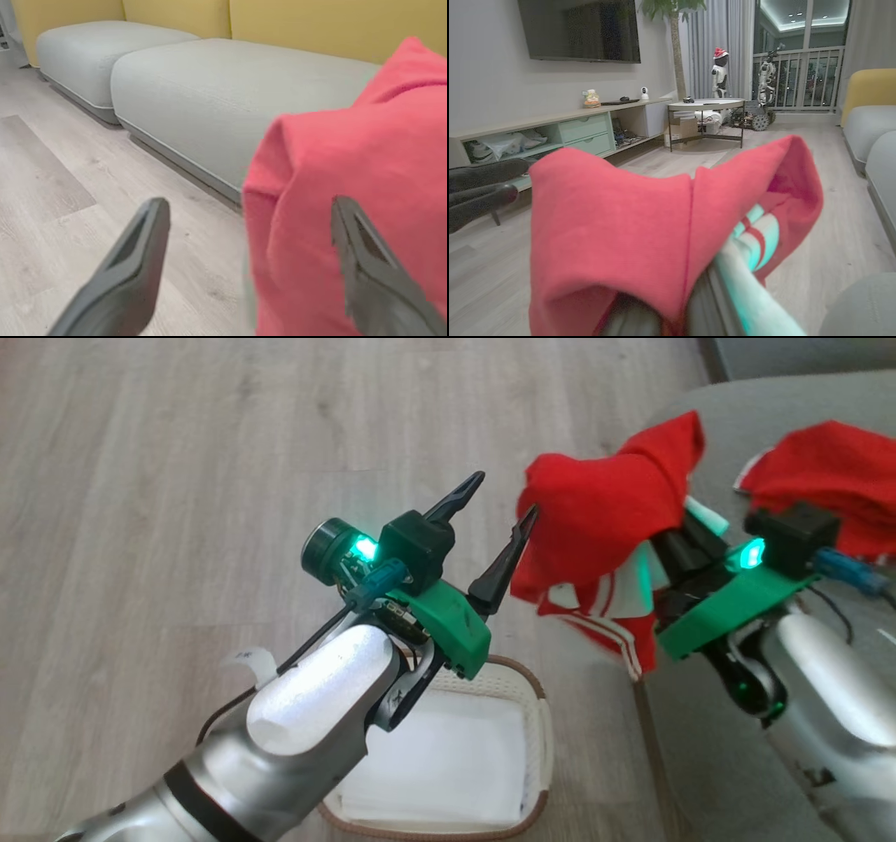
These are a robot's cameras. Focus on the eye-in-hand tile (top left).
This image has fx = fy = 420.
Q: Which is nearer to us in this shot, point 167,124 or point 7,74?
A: Point 167,124
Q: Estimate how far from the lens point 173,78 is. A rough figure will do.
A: 4 feet
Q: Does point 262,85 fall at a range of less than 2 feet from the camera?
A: No
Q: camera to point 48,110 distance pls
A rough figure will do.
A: 7 feet
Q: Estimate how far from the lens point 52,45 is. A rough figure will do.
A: 7 feet
